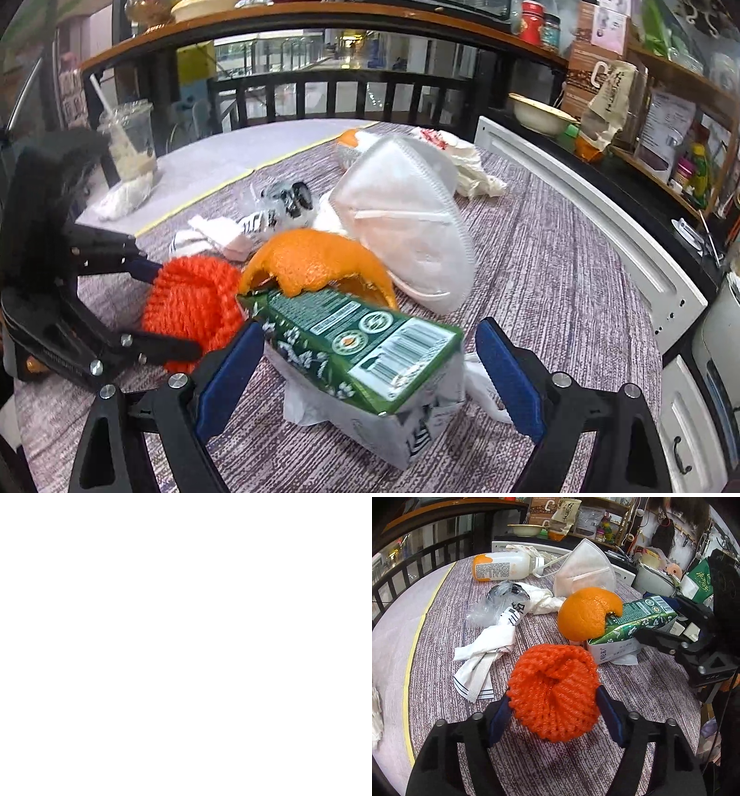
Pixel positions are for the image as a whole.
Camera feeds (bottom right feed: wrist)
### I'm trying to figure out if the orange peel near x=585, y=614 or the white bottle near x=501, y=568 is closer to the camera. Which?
The nearer to the camera, of the orange peel near x=585, y=614 and the white bottle near x=501, y=568, is the orange peel.

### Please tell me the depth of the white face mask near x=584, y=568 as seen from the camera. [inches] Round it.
Along the camera's viewing axis, the white face mask near x=584, y=568 is 6 inches out.

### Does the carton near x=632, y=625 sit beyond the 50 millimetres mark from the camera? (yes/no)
yes

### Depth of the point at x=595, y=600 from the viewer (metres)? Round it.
Looking through the camera, the point at x=595, y=600 is about 0.12 metres away.

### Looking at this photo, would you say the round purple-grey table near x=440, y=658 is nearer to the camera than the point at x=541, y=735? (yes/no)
no

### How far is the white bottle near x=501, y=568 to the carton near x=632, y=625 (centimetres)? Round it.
The actual distance between the white bottle near x=501, y=568 and the carton near x=632, y=625 is close to 24 centimetres.

